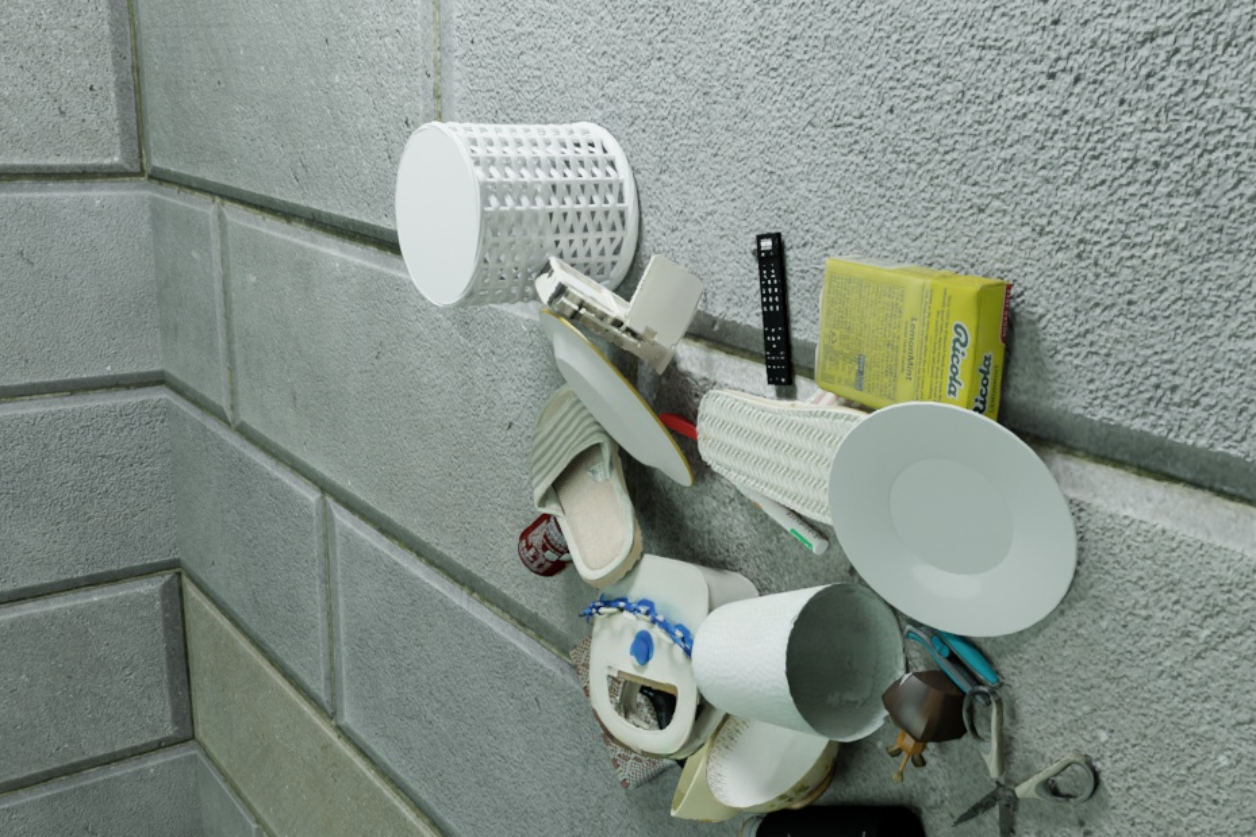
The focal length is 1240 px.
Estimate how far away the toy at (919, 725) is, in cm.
104.5
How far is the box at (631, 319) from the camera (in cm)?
118.6
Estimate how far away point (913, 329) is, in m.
0.98
